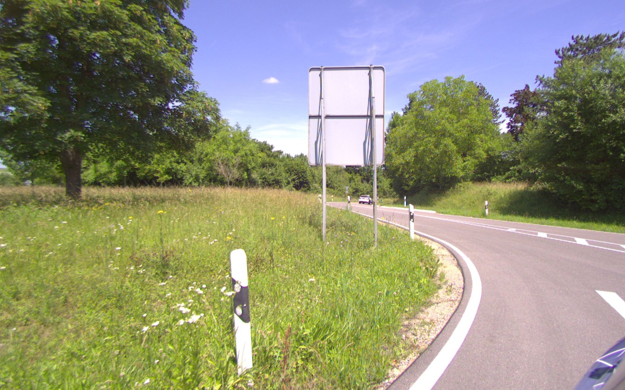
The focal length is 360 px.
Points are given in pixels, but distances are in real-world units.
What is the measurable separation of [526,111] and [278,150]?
135 feet

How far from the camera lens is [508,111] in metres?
48.1

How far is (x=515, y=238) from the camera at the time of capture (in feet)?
35.0

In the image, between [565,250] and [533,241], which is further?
[533,241]

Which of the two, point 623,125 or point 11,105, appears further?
point 623,125

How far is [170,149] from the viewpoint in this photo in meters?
17.6

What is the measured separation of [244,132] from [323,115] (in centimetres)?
3613

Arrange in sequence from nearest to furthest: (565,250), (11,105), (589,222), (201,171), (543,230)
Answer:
1. (565,250)
2. (11,105)
3. (543,230)
4. (589,222)
5. (201,171)

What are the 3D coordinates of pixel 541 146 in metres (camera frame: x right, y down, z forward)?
(15.45, -3.14, 23.87)

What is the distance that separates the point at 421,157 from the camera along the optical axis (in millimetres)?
39599

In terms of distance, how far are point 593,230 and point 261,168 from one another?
4107cm

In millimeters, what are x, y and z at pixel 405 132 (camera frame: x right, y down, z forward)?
(9585, -6148, 36570)

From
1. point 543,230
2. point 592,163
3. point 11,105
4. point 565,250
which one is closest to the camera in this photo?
point 565,250

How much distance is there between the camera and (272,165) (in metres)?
53.0

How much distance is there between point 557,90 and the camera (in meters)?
19.6

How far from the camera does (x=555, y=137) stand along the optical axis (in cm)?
2125

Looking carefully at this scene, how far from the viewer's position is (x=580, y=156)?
63.1ft

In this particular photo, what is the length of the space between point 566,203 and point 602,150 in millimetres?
3355

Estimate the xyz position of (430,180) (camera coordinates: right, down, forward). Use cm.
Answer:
(1247, -147, 3756)

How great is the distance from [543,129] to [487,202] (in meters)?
7.01

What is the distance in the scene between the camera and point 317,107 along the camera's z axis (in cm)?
945

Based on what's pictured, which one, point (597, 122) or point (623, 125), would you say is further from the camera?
point (597, 122)

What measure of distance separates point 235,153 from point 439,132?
2537 centimetres
